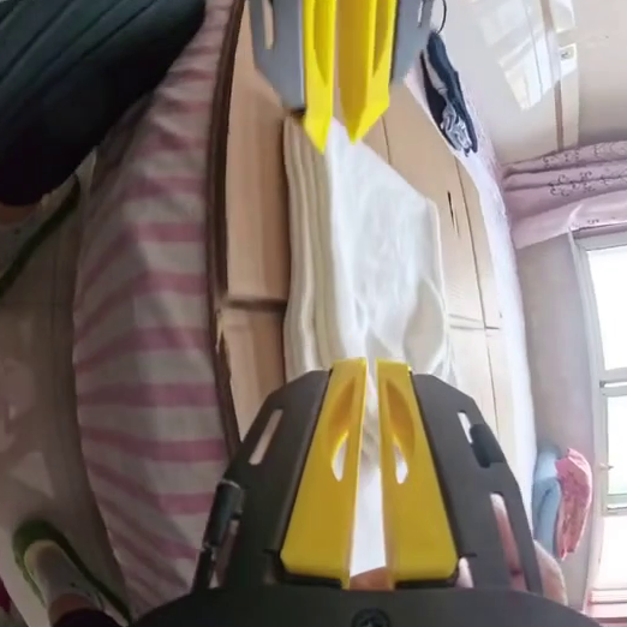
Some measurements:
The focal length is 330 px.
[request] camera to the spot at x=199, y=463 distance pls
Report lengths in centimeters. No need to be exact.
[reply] 27 centimeters
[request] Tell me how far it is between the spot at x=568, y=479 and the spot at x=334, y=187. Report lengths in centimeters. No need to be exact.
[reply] 295 centimeters
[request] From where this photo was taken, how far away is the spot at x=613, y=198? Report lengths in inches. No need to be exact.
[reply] 86 inches
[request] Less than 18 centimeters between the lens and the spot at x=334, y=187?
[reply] No
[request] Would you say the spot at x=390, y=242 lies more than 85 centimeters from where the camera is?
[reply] No
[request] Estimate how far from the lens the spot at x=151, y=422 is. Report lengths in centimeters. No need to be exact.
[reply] 28 centimeters
